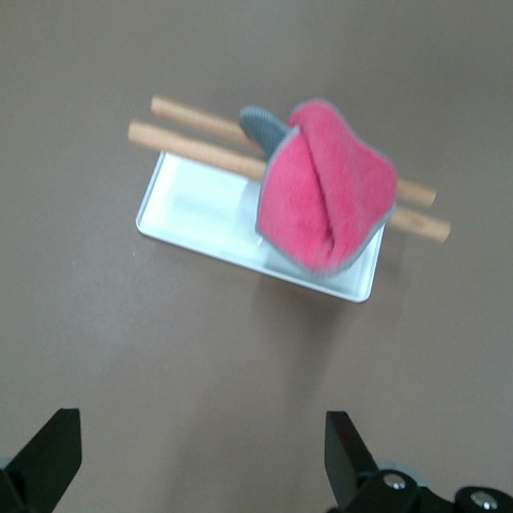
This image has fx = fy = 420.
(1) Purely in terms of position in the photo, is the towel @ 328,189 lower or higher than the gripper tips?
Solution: Higher
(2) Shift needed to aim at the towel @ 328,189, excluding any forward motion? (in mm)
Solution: Right by 61 mm and up by 95 mm
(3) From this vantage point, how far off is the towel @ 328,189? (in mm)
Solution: 216 mm
